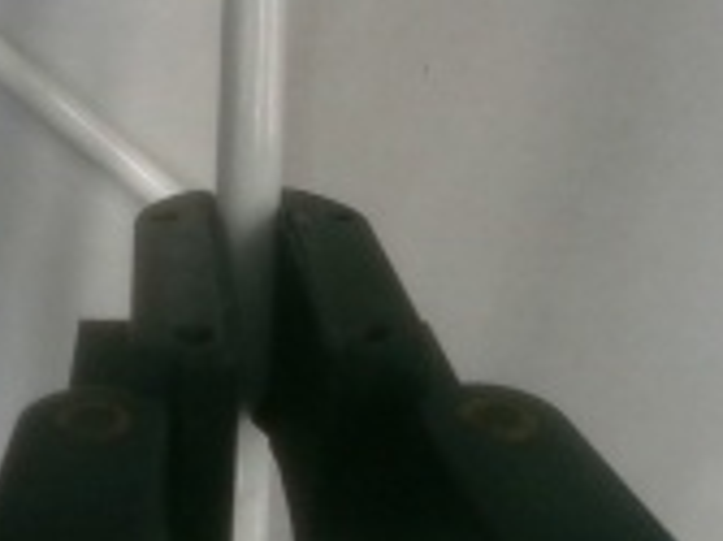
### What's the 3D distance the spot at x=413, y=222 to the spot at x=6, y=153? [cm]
7.1

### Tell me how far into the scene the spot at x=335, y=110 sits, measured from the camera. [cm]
15.7

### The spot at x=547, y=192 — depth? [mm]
179

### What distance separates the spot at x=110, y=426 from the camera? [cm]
6.8

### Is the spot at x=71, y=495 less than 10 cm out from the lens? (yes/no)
yes

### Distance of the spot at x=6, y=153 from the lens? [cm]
13.5

